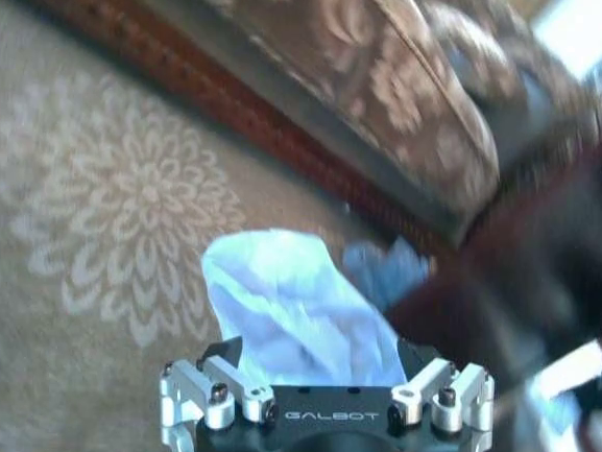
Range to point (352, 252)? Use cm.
101.0

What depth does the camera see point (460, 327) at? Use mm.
636

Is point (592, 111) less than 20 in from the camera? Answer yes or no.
no

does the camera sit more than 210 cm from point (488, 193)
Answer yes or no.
no

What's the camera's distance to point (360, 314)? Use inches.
14.1

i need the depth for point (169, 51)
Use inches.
25.0

